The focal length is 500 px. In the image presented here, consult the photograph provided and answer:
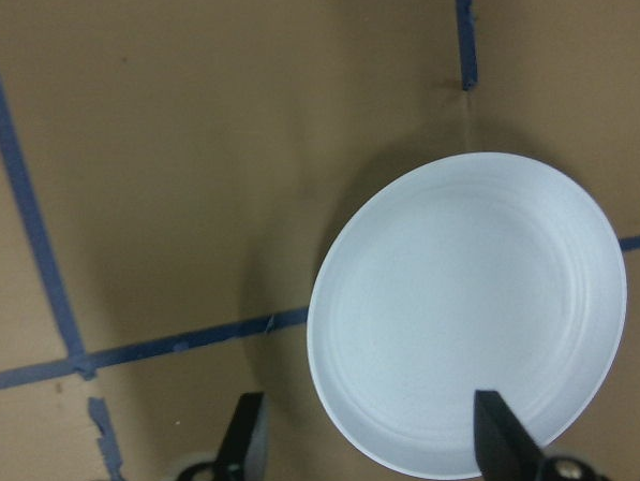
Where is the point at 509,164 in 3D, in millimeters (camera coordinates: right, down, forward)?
(107, -43, 278)

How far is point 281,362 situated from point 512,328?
0.151m

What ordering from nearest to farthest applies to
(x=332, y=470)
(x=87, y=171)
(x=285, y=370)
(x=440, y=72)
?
(x=87, y=171)
(x=440, y=72)
(x=285, y=370)
(x=332, y=470)

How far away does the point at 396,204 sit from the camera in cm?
27.7

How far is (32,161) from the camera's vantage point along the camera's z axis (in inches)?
9.87

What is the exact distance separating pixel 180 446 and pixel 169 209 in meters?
0.142

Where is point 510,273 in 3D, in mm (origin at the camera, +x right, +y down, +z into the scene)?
(121, 21, 312)

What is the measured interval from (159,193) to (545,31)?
0.784 ft

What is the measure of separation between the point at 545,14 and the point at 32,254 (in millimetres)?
313

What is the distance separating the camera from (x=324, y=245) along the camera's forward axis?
289 millimetres

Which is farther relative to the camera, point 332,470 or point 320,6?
point 332,470

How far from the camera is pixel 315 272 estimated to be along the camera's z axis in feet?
0.957

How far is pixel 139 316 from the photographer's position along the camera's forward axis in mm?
277

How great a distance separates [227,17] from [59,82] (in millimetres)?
89

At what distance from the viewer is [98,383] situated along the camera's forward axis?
28.1 centimetres

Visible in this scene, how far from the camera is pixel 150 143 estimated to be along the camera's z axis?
0.259 m

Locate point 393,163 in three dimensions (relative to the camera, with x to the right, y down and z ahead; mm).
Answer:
(43, -44, 286)

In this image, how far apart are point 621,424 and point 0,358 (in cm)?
41.0

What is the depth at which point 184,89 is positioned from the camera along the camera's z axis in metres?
0.257

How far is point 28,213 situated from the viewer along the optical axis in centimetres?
25.5

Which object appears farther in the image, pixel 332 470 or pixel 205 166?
pixel 332 470

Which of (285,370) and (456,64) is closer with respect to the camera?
(456,64)

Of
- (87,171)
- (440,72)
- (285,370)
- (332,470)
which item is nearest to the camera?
(87,171)
